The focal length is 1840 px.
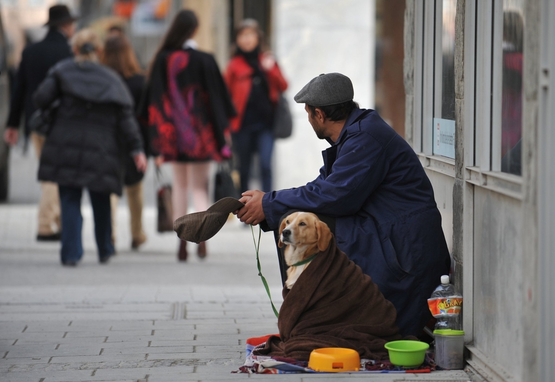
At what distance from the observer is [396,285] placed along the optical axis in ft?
29.3

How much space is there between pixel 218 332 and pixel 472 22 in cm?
270

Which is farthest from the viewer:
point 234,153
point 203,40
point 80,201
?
point 203,40

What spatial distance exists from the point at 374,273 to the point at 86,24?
36902 millimetres

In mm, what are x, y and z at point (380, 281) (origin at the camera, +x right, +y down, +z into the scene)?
(496, 438, 8891)

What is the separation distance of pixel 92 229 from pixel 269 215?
37.5ft

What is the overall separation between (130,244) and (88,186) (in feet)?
11.2

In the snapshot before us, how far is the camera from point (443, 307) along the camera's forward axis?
346 inches

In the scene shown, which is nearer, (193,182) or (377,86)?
(193,182)

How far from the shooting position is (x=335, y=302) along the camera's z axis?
8.69 metres

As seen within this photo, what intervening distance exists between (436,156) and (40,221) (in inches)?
330

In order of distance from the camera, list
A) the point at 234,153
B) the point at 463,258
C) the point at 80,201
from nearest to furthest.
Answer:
the point at 463,258
the point at 80,201
the point at 234,153

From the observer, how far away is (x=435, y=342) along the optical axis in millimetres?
8695

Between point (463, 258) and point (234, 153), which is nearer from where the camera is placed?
point (463, 258)

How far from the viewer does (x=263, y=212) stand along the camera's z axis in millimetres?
9125

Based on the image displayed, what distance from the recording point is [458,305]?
29.1 ft

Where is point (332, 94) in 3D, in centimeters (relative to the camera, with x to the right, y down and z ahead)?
(27, -49, 926)

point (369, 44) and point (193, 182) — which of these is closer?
point (193, 182)

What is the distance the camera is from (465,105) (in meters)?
8.74

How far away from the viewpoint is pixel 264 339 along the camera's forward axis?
9.48 metres

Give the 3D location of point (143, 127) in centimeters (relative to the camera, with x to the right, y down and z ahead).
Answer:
(-125, -59, 1730)

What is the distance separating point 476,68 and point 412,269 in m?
1.05

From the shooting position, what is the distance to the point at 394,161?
9.13 meters
